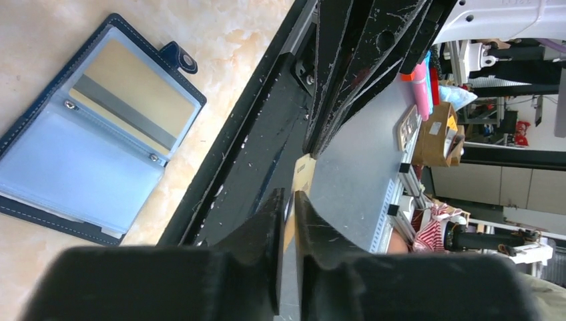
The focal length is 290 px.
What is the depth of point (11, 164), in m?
0.18
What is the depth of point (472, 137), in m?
5.17
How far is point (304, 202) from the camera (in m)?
0.12
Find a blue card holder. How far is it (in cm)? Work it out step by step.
Position in the image: (89, 145)
Opposite edges: (39, 224), (150, 46)
Apparent size = √((150 - 39)² + (224 - 46)²) = 210 px
Physical size ≈ 15.6 cm
Depth = focal length · physical size / apparent size = 290 · 15.6 / 210 = 21.5 cm
